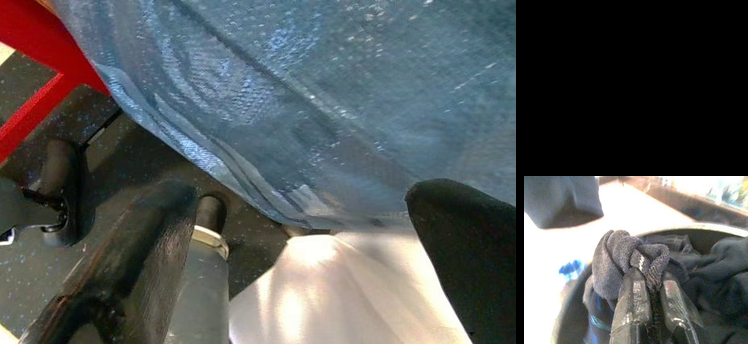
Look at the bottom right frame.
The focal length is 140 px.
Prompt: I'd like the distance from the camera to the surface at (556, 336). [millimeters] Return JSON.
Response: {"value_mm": 146}

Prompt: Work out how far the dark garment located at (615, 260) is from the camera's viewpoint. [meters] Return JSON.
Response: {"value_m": 0.088}

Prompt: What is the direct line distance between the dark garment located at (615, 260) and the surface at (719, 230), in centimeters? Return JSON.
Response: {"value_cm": 17.1}

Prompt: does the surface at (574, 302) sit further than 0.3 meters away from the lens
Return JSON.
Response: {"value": false}

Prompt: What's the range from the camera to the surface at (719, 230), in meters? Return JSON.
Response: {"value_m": 0.195}

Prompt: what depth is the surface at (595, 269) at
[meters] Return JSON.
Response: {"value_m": 0.097}

